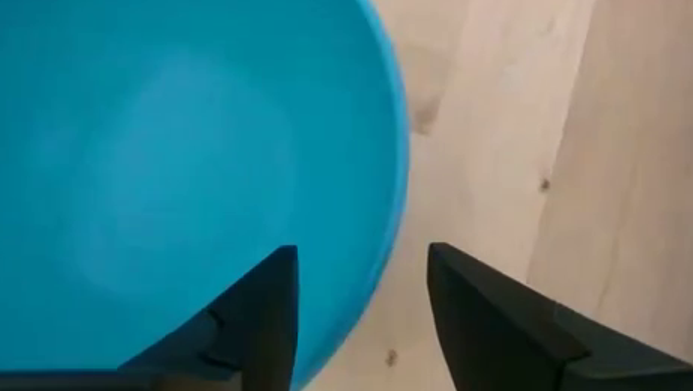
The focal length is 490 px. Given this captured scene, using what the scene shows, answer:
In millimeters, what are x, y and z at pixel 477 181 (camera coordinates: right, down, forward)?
(49, -6, 186)

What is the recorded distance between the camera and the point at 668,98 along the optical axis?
7.46 inches

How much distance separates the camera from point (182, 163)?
17.2cm

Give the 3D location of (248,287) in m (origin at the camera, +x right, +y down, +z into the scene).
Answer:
(-0.017, 0.016, 0.082)

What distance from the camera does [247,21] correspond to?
154 millimetres

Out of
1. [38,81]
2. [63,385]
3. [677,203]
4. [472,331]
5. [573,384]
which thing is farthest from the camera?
[677,203]

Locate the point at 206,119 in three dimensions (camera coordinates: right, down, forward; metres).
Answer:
(-0.051, -0.028, 0.172)

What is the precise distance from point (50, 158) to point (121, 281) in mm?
49

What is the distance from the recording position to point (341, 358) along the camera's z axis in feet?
0.58

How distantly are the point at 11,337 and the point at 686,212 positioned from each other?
0.23 meters

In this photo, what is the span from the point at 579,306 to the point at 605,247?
0.02 meters

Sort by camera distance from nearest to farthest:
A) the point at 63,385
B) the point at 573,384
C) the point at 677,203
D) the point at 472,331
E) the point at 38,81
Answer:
the point at 63,385
the point at 573,384
the point at 472,331
the point at 38,81
the point at 677,203

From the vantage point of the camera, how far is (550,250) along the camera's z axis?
0.18 m

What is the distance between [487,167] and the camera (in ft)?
0.61

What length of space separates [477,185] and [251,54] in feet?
0.31

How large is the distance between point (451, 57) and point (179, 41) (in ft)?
0.34

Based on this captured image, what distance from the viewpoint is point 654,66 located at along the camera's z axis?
0.19 metres

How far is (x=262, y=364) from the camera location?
70 mm

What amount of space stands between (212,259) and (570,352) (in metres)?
0.13

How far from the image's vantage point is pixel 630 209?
18.4cm

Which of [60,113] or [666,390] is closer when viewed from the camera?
[666,390]

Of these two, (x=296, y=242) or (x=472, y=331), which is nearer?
(x=472, y=331)

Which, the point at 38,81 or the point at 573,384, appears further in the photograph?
the point at 38,81
